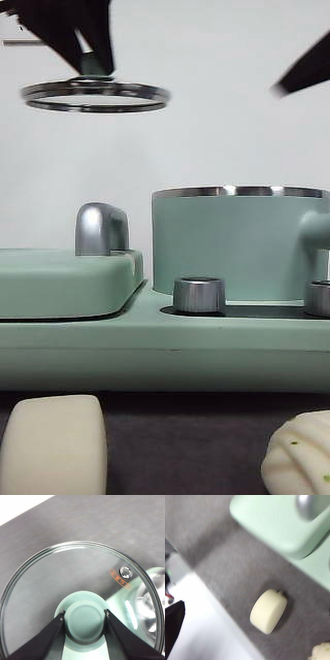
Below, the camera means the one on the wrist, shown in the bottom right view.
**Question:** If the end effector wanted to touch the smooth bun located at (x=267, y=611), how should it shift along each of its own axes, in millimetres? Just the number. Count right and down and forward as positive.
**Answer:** 15, 105, 139

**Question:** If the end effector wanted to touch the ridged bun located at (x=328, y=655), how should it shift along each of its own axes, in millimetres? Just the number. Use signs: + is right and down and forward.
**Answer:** 88, 131, 83

